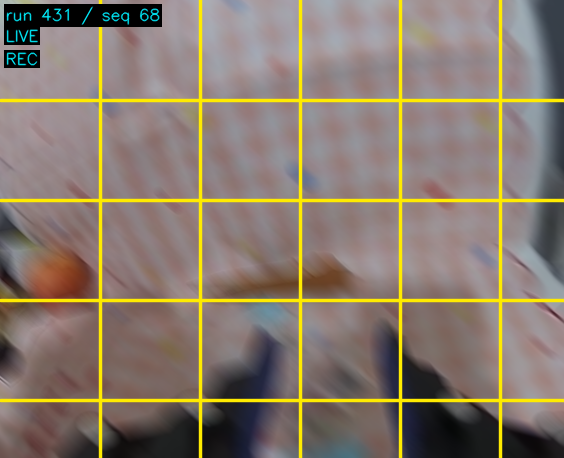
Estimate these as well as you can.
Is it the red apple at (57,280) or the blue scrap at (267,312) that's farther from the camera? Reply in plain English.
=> I'd go with the red apple.
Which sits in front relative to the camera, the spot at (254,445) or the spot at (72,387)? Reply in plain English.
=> It's the spot at (254,445).
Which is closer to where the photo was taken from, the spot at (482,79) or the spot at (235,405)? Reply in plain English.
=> Looks like the spot at (235,405).
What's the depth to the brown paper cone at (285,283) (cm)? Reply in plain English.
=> Close to 29.4 cm.
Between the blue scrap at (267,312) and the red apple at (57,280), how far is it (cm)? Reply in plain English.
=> It's about 26.1 cm.
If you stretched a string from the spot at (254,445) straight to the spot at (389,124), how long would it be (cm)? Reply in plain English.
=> My estimate is 24.4 cm.
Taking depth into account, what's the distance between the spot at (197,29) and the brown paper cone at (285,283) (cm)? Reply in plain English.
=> roughly 22.6 cm
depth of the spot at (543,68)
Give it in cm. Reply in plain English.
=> Maybe 20.3 cm.
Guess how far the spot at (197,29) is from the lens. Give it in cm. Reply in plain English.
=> Depth: 24.2 cm.
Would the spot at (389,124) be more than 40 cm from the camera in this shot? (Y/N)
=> N.
